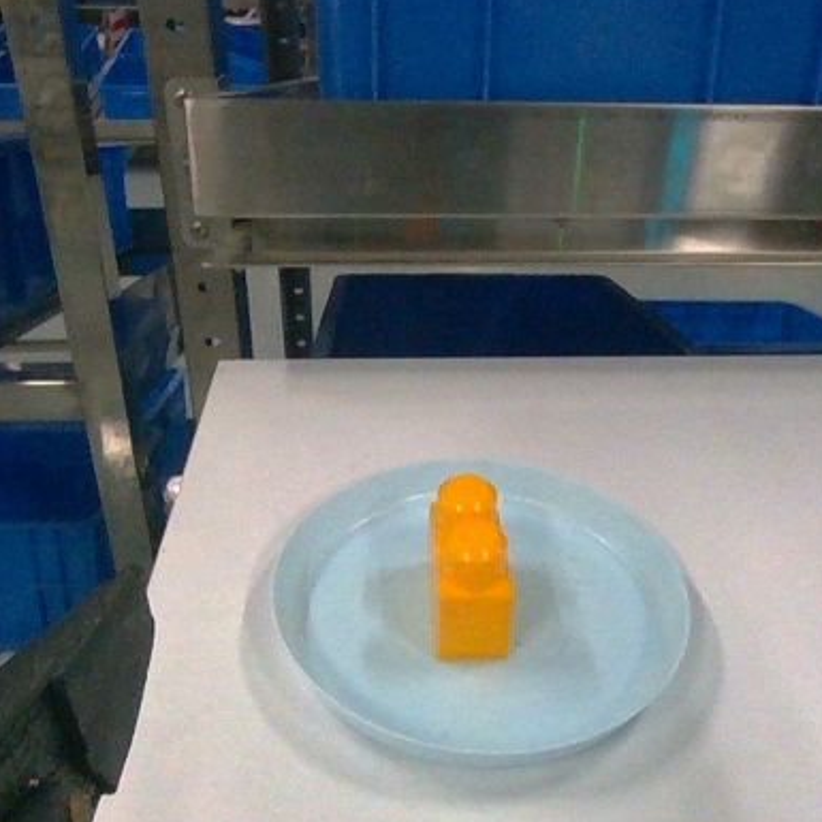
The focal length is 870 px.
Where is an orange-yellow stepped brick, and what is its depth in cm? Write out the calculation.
Pixel: (470, 547)
Endpoints: (468, 474), (476, 658)
Size in the image = √((476 - 468)² + (658 - 474)²) = 184 px
Physical size ≈ 7.6 cm
Depth = focal length × physical size / size in the image = 870 × 7.6 / 184 = 35.9 cm
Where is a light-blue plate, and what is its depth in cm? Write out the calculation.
Pixel: (603, 607)
Endpoints: (276, 612), (688, 612)
Size in the image = 688 - 276 = 412 px
Physical size ≈ 17.5 cm
Depth = focal length × physical size / size in the image = 870 × 17.5 / 412 = 37.0 cm
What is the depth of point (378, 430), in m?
0.53
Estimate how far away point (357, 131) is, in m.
0.51
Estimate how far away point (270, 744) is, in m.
0.33
